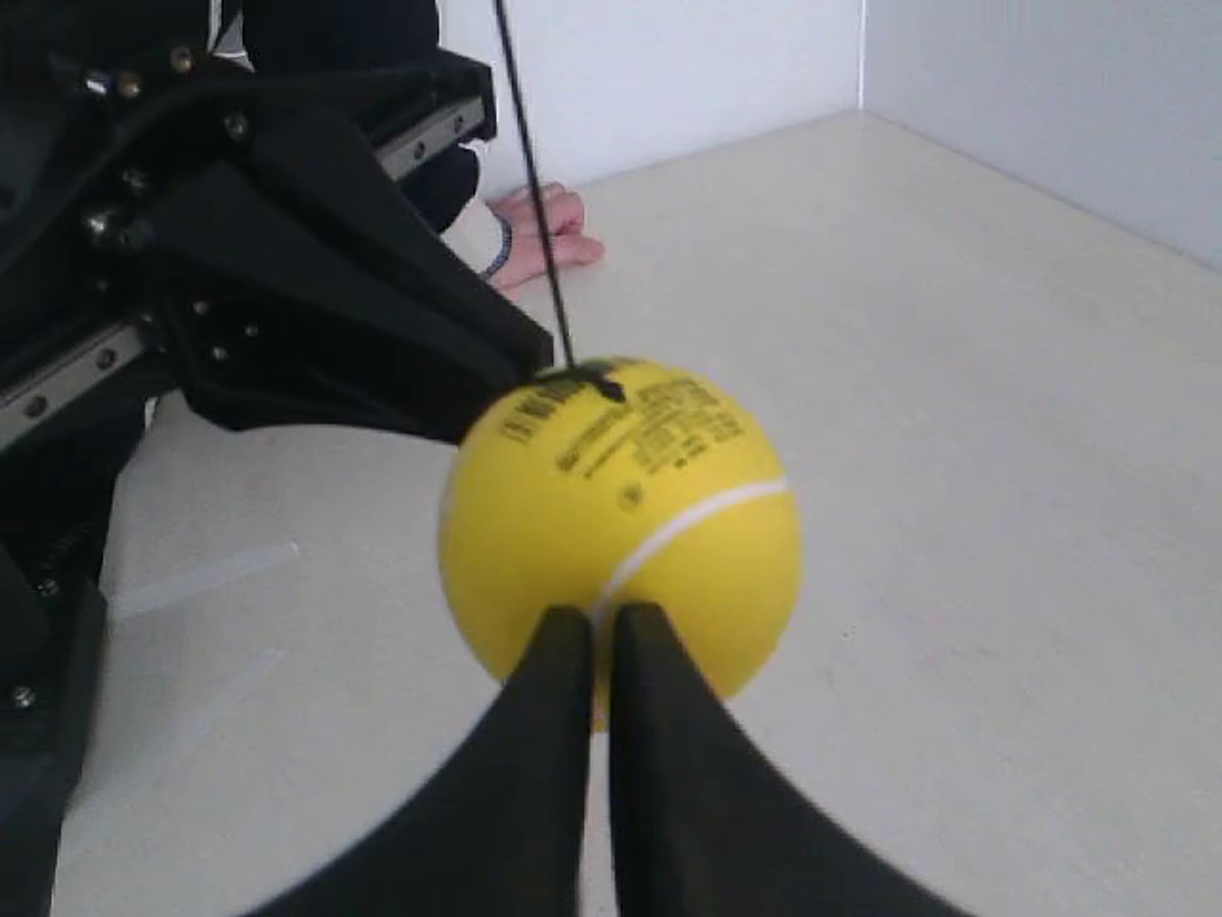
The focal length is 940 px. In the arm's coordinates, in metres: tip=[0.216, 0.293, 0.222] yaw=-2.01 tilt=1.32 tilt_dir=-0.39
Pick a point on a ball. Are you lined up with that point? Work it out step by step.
Ball: at (621, 526)
Where the gripper would land if lowered vertically: (604, 666)
Offset right in the image ≈ 0.004 m
Offset up in the image ≈ 0.008 m
Image right, in the arm's axes = (cos(yaw), sin(yaw)) = (cos(-2.01), sin(-2.01)) = (-0.425, -0.905)
Image up, in the arm's axes = (-sin(yaw), cos(yaw)) = (0.905, -0.425)
Move = offset right · image right + offset up · image up = 0.004 · (-0.425, -0.905) + 0.008 · (0.905, -0.425) = (0.006, -0.007) m
New position = tip + move = (0.216, 0.293) + (0.006, -0.007) = (0.222, 0.286) m
Distance to move = √(0.006² + (-0.007)²) = 0.009 m
Lined up (within 0.02 m)? 0.009 < 0.02, so yes
